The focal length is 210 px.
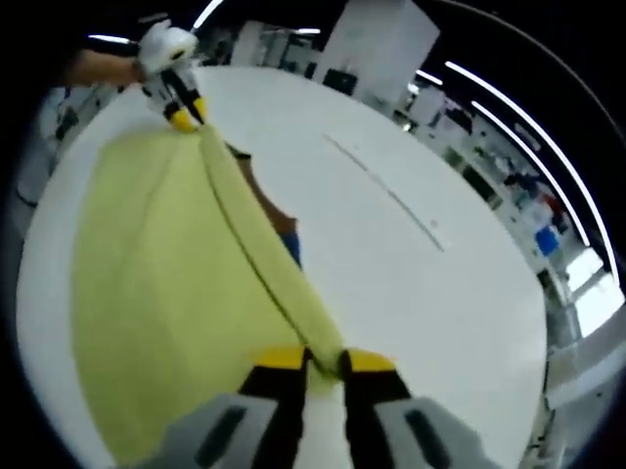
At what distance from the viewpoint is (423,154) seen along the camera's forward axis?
1.867ft

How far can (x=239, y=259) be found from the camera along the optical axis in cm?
13.4

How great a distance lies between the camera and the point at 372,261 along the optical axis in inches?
7.63

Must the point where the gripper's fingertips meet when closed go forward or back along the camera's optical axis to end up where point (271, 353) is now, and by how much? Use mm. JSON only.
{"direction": "back", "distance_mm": 33}

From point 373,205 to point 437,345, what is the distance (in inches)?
7.19

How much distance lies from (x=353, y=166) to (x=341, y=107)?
0.48 meters

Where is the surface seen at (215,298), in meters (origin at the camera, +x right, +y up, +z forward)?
(-0.066, -0.029, 0.113)

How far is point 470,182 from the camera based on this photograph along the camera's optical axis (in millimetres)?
2185

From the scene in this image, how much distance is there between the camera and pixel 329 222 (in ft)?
0.67

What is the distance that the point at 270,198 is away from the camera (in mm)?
195

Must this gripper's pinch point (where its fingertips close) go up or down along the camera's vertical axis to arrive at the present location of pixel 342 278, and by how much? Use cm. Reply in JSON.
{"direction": "up", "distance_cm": 3.3}

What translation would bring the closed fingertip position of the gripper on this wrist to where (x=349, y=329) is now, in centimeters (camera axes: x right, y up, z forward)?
(0.9, -0.2, 1.6)

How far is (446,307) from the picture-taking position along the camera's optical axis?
194mm

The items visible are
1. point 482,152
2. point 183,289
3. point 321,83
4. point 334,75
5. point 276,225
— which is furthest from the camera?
point 482,152

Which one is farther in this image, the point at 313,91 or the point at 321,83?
the point at 321,83

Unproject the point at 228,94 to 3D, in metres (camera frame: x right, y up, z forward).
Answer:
(-0.258, 0.438, 0.398)

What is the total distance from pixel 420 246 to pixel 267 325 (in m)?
0.21

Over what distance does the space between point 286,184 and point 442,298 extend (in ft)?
0.72

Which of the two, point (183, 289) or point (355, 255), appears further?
point (355, 255)

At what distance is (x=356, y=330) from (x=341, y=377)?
4.7 cm

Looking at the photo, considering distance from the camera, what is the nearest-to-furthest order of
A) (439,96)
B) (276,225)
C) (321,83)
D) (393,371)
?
(393,371)
(276,225)
(439,96)
(321,83)

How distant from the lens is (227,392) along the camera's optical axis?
0.271 ft

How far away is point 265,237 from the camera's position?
0.470ft

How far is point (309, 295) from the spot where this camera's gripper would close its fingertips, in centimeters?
3.4

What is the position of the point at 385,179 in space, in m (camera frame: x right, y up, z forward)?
(0.108, 0.123, 0.318)

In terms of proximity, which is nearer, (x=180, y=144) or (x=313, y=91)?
(x=180, y=144)

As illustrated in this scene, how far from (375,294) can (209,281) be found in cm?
13.1
